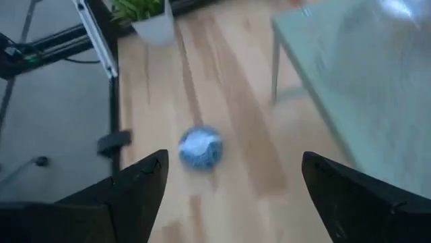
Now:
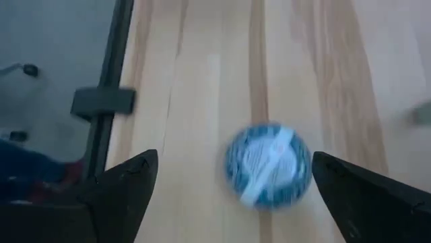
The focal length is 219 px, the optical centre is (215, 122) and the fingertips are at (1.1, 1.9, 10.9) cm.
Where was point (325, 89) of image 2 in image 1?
[228, 99]
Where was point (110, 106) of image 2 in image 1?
[118, 143]
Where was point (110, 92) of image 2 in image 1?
[116, 135]
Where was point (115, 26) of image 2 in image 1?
[111, 99]
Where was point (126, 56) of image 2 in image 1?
[121, 113]
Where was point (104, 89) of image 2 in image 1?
[112, 134]
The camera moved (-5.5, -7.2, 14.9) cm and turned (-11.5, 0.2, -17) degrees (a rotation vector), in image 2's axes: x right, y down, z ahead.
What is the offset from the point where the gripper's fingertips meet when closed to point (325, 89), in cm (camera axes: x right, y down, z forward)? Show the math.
In image 1: (228, 99)
Lens distortion: small
With the camera's turn undone = (228, 99) rotated by (11.5, -0.2, 17) degrees = (241, 59)
Shift in x = 241 - 325 = -84 px
Pixels from centre = 241 - 215 = 26 px
Depth = (focal length * move right - pixels from centre * move ahead) / shift = (219 * (-5.5) - 26 * 14.9) / (-84) = (-1204.5 - 387.4) / (-84) = -1591.9 / (-84) = 19.0 cm
Right of the camera = (x - centre x) * depth / focal length = (325 - 215) * 19.0 / 219 = 9.5 cm
Down from the camera = (y - centre y) * depth / focal length = (89 - 122) * 19.0 / 219 = -2.9 cm
Offset = (right, down, depth) - fingertips = (9.5, -2.9, 19.0) - (1.1, 1.9, 10.9) = (8.4, -4.8, 8.1) cm
Is that point where the fingertips would close? no
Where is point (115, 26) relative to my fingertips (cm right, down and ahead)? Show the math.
In image 1: (111, 99)
Lens distortion: small
With the camera's turn undone = (111, 99) rotated by (11.5, -0.2, 17) degrees = (123, 22)
Shift in x = 123 - 115 = 8 px, too small to triangulate
Estimated depth ~ 23.5 cm
Right of the camera ~ -10.9 cm
Down from the camera ~ -10.4 cm
Offset = (right, down, depth) - fingertips = (-10.9, -10.4, 23.5) - (1.1, 1.9, 10.9) = (-12.0, -12.3, 12.6) cm
Is that point where the fingertips would close? no
